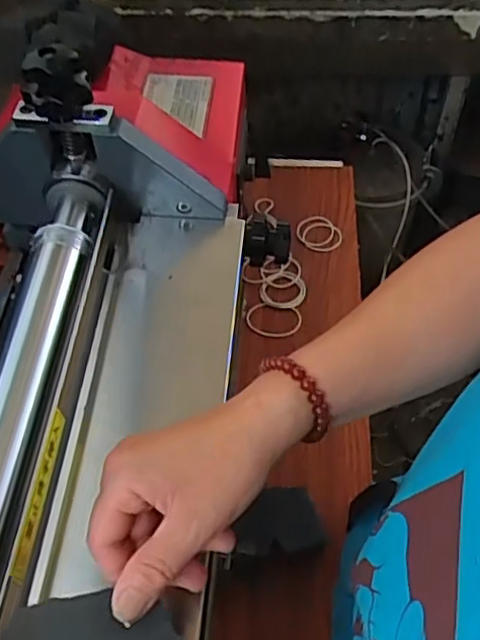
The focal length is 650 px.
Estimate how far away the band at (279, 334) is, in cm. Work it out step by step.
Edges: (243, 318), (301, 326)
Actual span: about 6.5 cm
Span in pixels = sqrt((301 - 243)^2 + (326 - 318)^2) = 59 px
Depth = focal length * actual span / span in pixels = 650 * 6.5 / 59 = 71.6 cm
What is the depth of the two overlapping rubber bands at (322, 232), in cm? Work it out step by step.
Edges: (295, 234), (342, 234)
Actual span: about 5.9 cm
Span in pixels = 342 - 295 = 47 px
Depth = focal length * actual span / span in pixels = 650 * 5.9 / 47 = 81.6 cm
